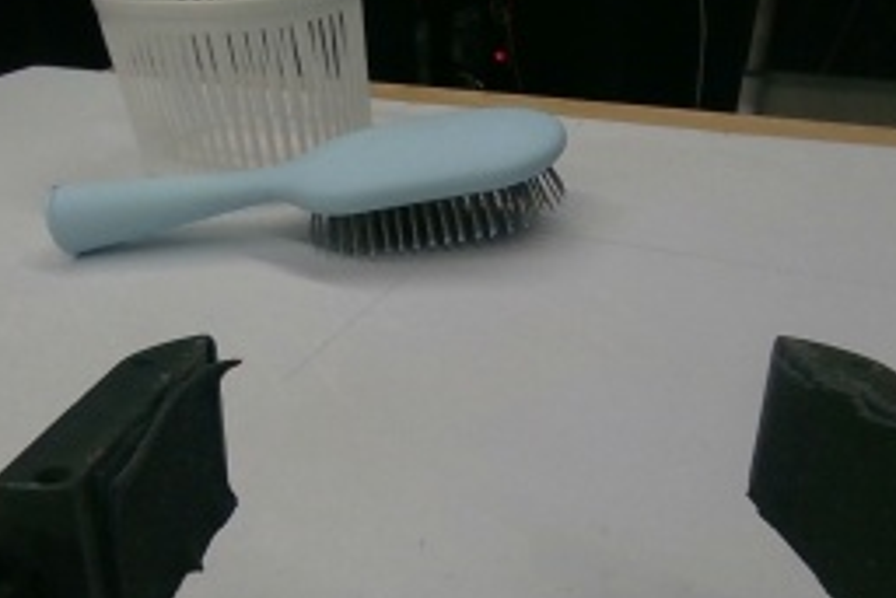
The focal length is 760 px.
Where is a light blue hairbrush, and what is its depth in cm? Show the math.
Pixel: (439, 180)
Edges: (54, 241), (552, 164)
Apparent size = sqrt((552 - 54)**2 + (241 - 164)**2) = 504 px
Real size ~ 21.4 cm
Distance from the camera = focal length * real size / apparent size = 760 * 21.4 / 504 = 32.3 cm
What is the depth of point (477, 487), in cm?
20.5
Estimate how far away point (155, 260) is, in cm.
33.0
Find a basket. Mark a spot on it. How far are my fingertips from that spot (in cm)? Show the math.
Where the fingertips would meet: pixel (489, 407), depth ~ 11.2 cm
Basket: pixel (232, 36), depth ~ 32.6 cm
Ahead = object depth - fingertip depth = 32.6 - 11.2 = 21.4 cm
Right of the fingertips ~ -9.3 cm
Down from the fingertips ~ -14.7 cm
Straight-line distance = sqrt(ahead**2 + right**2 + down**2) = sqrt(21.4**2 + (-9.3)**2 + (-14.7)**2) = 27.6 cm
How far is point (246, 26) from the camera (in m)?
0.32
